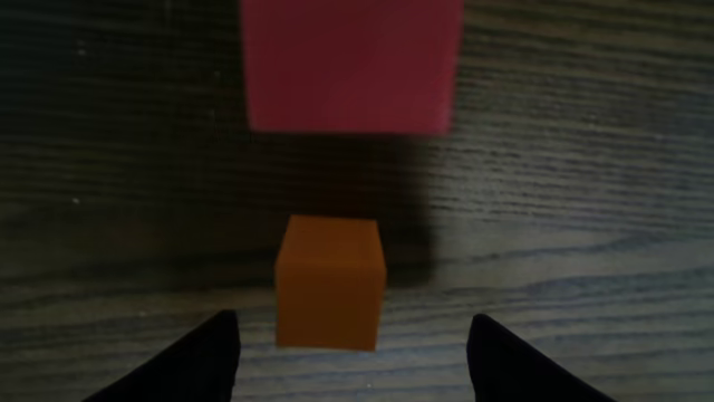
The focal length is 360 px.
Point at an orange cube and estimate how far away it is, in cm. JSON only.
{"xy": [330, 268], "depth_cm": 8.3}
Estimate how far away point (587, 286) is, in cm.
11.7
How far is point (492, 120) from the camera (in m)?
0.097
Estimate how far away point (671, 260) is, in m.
0.114
